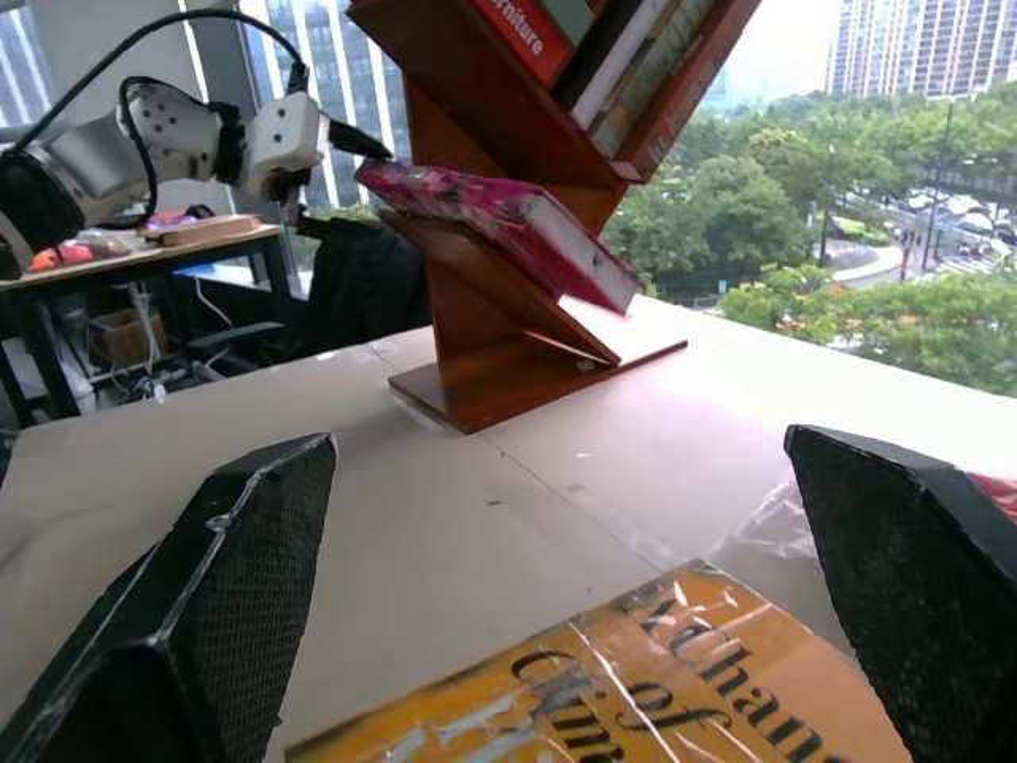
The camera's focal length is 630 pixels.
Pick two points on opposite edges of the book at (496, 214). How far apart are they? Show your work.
Real size ≈ 18.5 cm
Edges: (413, 167), (634, 292)
Apparent size = √((634 − 413)² + (292 − 167)²) = 254 px
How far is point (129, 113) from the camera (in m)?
0.42
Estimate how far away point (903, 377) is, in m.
0.54
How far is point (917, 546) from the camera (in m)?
0.07
